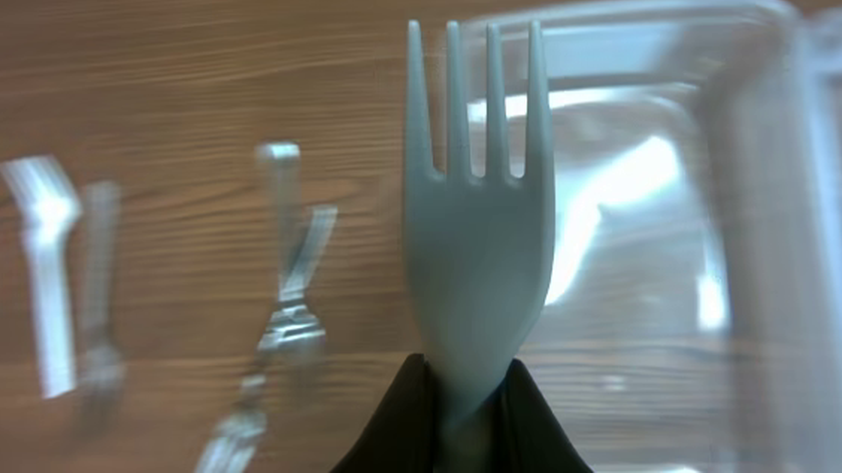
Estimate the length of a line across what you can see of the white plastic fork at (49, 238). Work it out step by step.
Real size ≈ 16.0 cm
Edge pixels: (34, 157), (74, 370)
Size in the image = √((74 − 34)² + (370 − 157)²) = 217 px
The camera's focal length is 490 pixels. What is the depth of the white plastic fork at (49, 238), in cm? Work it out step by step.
Distance = focal length × real size ÷ size in the image = 490 × 16.0 ÷ 217 = 36.1 cm
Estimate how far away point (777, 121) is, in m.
0.34
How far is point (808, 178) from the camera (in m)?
0.34
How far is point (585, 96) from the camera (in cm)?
35.1
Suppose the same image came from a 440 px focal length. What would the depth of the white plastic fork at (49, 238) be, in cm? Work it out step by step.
Distance = focal length × real size ÷ size in the image = 440 × 16.0 ÷ 217 = 32.4 cm
